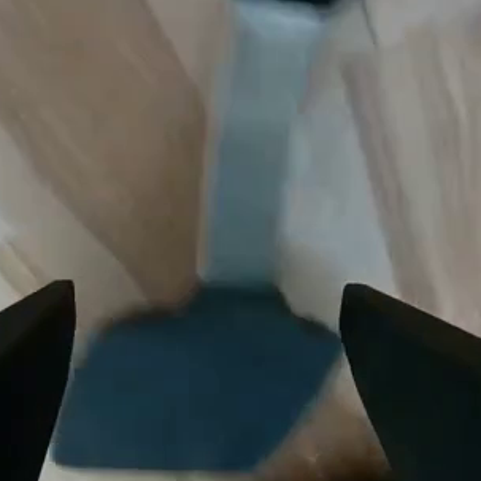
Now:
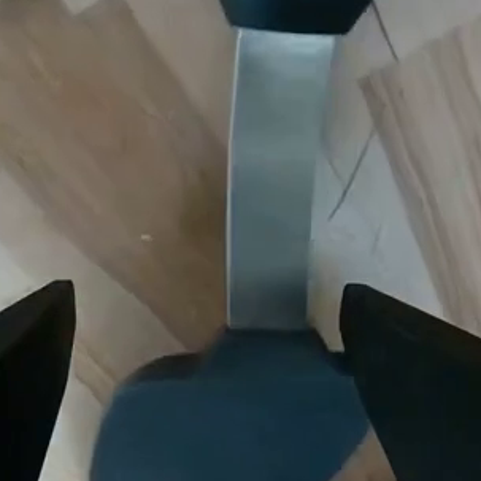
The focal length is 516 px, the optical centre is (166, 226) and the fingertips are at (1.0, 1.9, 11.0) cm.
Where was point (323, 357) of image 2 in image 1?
[289, 318]
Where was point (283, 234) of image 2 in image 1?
[259, 201]
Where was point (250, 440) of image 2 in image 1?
[210, 387]
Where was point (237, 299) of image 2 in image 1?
[212, 261]
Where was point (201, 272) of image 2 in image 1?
[174, 227]
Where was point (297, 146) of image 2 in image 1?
[277, 117]
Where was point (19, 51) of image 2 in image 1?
[20, 3]
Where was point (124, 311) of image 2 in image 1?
[100, 267]
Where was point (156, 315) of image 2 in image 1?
[126, 269]
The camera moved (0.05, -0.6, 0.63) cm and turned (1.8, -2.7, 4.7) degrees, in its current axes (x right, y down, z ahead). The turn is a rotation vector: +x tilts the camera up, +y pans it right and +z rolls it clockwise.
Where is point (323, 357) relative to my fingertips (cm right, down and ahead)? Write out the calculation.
In image 1: (289, 318)
Lens distortion: small
With the camera's turn undone = (289, 318) rotated by (-1.8, 2.7, -4.7) degrees = (324, 324)
Disparity in y = 324 − 357 = -33 px
Pixels from centre = 324 − 226 = 98 px
Depth = (focal length × move down − pixels from centre × move ahead) ÷ disparity = (516 × (-0.6) − 98 × 0.63) ÷ (-33) = (-309.6 − 61.74) ÷ (-33) = -371.34 ÷ (-33) = 11.3 cm
Right of the camera = (x − centre x) × depth ÷ focal length = (323 − 166) × 11.3 ÷ 516 = 3.4 cm
Down from the camera = (y − centre y) × depth ÷ focal length = (357 − 226) × 11.3 ÷ 516 = 2.9 cm
Offset = (right, down, depth) − fingertips = (3.4, 2.9, 11.3) − (1.0, 1.9, 11.0) = (2.4, 1.0, 0.3) cm
Between the fingers? maybe
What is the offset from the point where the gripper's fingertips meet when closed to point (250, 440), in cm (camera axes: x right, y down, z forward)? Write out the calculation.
In image 1: (210, 387)
Lens distortion: small
With the camera's turn undone = (210, 387) rotated by (-1.8, 2.7, -4.7) degrees = (249, 401)
Disparity in y = 401 − 440 = -39 px
Pixels from centre = 401 − 226 = 175 px
Depth = (focal length × move down − pixels from centre × move ahead) ÷ disparity = (516 × (-0.6) − 175 × 0.63) ÷ (-39) = (-309.6 − 110.25) ÷ (-39) = -419.85 ÷ (-39) = 10.8 cm
Right of the camera = (x − centre x) × depth ÷ focal length = (250 − 166) × 10.8 ÷ 516 = 1.8 cm
Down from the camera = (y − centre y) × depth ÷ focal length = (440 − 226) × 10.8 ÷ 516 = 4.5 cm
Offset = (right, down, depth) − fingertips = (1.8, 4.5, 10.8) − (1.0, 1.9, 11.0) = (0.8, 2.6, -0.2) cm
Between the fingers? no
